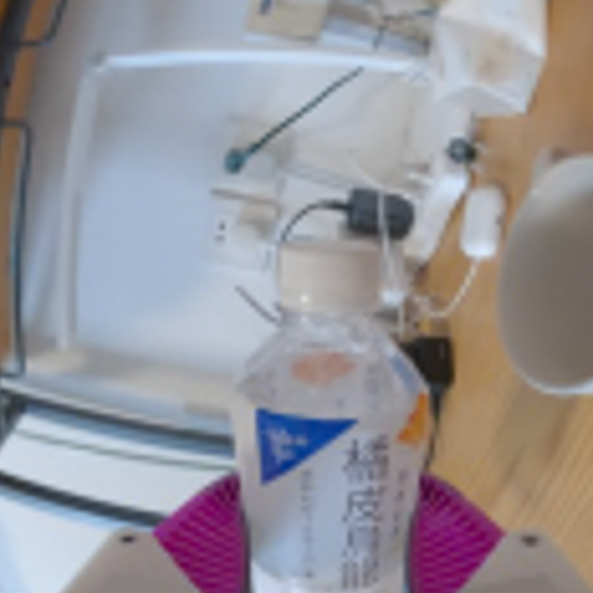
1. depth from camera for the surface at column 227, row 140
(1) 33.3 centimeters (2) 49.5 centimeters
2
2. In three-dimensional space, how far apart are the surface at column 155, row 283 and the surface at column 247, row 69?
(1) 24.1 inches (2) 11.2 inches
2
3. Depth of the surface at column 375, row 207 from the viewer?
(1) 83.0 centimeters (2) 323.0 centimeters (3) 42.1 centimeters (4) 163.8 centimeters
3
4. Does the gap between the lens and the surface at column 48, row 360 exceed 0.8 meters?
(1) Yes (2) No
2
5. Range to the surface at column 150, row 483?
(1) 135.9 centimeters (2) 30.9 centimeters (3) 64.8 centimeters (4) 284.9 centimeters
3
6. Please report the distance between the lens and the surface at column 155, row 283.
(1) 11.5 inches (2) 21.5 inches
2
